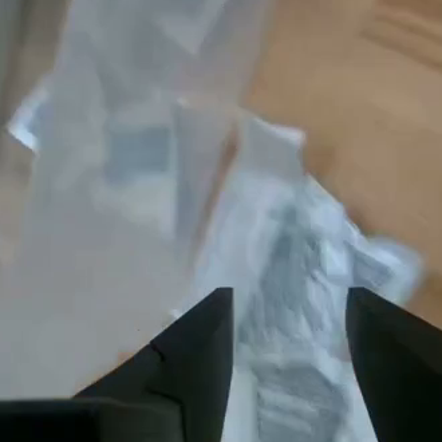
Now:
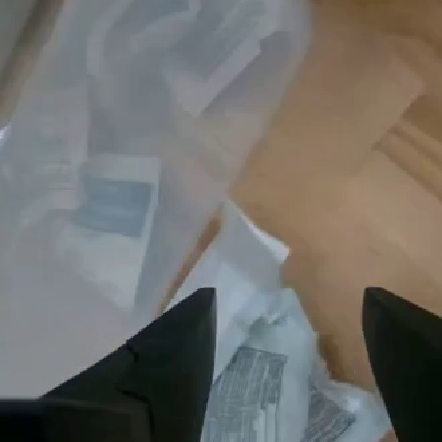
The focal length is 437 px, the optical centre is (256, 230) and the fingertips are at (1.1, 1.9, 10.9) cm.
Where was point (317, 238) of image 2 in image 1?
[328, 122]
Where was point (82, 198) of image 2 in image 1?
[111, 151]
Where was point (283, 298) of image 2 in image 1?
[306, 183]
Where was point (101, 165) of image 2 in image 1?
[121, 119]
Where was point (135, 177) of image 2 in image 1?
[153, 122]
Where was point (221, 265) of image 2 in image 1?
[246, 178]
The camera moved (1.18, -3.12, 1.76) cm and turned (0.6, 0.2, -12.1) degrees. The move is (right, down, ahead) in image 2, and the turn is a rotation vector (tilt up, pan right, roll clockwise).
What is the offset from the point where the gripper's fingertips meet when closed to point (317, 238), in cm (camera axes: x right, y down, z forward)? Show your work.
In image 1: (328, 122)
Lens distortion: small
Corrected for the turn = (328, 122) rotated by (-0.6, -0.2, 12.1) degrees = (347, 144)
Parallax in y = 144 - 238 = -94 px
Pixels from centre = 144 - 230 = -86 px
Depth = (focal length * move down - pixels from centre * move ahead) / parallax = (437 * (-3.12) - (-86) * 1.76) / (-94) = (-1363.44 - (-151.36)) / (-94) = -1212.08 / (-94) = 12.9 cm
Right of the camera = (x - centre x) * depth / focal length = (317 - 256) * 12.9 / 437 = 1.8 cm
Down from the camera = (y - centre y) * depth / focal length = (238 - 230) * 12.9 / 437 = 0.2 cm
Offset = (right, down, depth) - fingertips = (1.8, 0.2, 12.9) - (1.1, 1.9, 10.9) = (0.7, -1.7, 2.0) cm
Would the fingertips close on that exact spot? no
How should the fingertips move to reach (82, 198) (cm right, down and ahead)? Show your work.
In image 1: (111, 151)
Lens distortion: small
Corrected for the turn = (111, 151) rotated by (-0.6, -0.2, 12.1) degrees = (129, 127)
Parallax in y = 127 - 198 = -71 px
Pixels from centre = 127 - 230 = -103 px
Depth = (focal length * move down - pixels from centre * move ahead) / parallax = (437 * (-3.12) - (-103) * 1.76) / (-71) = (-1363.44 - (-181.28)) / (-71) = -1182.16 / (-71) = 16.7 cm
Right of the camera = (x - centre x) * depth / focal length = (82 - 256) * 16.7 / 437 = -6.6 cm
Down from the camera = (y - centre y) * depth / focal length = (198 - 230) * 16.7 / 437 = -1.2 cm
Offset = (right, down, depth) - fingertips = (-6.6, -1.2, 16.7) - (1.1, 1.9, 10.9) = (-7.7, -3.1, 5.8) cm
Would the fingertips close on that exact spot? no
